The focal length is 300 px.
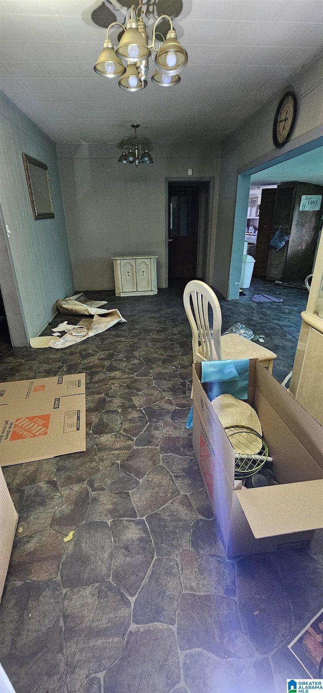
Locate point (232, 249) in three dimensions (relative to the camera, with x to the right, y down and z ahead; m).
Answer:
(1.16, -1.58, 4.84)

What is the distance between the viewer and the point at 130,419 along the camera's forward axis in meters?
2.18

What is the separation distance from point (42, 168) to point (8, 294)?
2.23m

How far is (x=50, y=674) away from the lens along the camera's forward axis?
99 cm

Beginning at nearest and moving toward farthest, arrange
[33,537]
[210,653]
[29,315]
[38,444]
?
[210,653], [33,537], [38,444], [29,315]

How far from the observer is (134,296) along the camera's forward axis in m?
5.56

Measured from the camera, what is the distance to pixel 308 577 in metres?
1.22

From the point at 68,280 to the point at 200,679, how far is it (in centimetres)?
542

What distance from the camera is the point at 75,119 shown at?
3924 millimetres

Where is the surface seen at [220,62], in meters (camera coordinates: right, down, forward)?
(0.51, -2.44, 2.55)

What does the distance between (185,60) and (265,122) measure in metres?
2.22

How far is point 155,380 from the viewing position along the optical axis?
106 inches

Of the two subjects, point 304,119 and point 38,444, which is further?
point 304,119

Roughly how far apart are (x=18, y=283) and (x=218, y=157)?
420 cm

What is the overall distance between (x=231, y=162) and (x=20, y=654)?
18.6 ft

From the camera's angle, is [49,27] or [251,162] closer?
[49,27]

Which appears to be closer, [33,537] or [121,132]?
[33,537]

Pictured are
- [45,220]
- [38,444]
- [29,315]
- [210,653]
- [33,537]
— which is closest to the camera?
[210,653]

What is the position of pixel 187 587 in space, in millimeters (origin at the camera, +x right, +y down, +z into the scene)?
(108, 977, 1207)

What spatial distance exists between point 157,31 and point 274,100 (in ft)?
5.32

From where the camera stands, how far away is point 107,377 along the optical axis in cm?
276

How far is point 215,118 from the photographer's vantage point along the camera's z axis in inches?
155

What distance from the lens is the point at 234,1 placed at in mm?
1840
